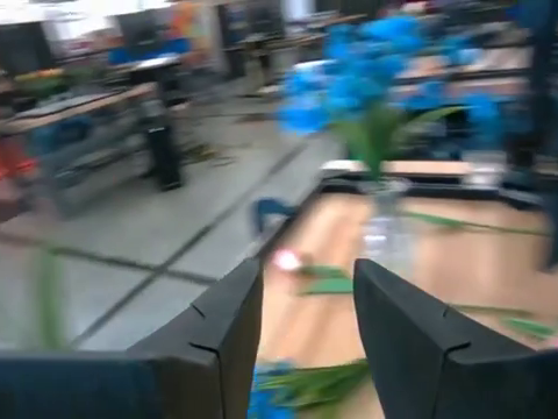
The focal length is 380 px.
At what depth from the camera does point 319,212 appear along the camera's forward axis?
2.395ft

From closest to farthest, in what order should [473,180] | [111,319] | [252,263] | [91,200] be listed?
[252,263]
[473,180]
[111,319]
[91,200]

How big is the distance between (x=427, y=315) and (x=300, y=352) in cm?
38.8

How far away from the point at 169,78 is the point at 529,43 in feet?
14.715

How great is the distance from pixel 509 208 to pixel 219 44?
5.275m

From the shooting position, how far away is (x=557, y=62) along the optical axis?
53.7 centimetres

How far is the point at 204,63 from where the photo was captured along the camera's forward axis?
511.0cm

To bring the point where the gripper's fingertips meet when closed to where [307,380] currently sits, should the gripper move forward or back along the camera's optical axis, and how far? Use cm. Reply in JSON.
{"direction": "forward", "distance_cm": 24.6}

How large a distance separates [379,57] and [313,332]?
329mm

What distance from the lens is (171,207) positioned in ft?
10.672

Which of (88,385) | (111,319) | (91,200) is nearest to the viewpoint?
(88,385)

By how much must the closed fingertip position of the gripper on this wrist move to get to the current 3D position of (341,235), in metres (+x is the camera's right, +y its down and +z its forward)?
(0.096, 0.024, 0.533)

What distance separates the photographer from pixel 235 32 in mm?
5389

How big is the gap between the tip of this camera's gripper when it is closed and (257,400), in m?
0.243

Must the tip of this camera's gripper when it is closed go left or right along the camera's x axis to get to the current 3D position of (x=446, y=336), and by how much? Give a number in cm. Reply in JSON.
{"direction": "right", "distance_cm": 1.9}

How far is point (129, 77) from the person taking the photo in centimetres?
408.6

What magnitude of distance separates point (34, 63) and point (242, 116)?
108.04 inches

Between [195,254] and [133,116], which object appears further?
[133,116]

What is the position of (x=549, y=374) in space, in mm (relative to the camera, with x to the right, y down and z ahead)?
(29, 18, 40)

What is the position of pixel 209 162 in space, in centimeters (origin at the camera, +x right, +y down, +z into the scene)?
(-76.3, -52.0, 417.0)

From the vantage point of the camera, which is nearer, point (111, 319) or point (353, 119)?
point (353, 119)

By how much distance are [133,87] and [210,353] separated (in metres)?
4.447

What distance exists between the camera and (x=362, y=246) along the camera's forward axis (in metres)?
0.602

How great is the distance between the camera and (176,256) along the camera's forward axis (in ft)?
8.260

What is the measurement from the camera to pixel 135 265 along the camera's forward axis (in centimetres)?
249.5

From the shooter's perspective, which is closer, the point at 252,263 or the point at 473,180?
the point at 252,263

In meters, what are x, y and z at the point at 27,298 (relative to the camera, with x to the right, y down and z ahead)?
(-1.597, 0.564, 2.361)
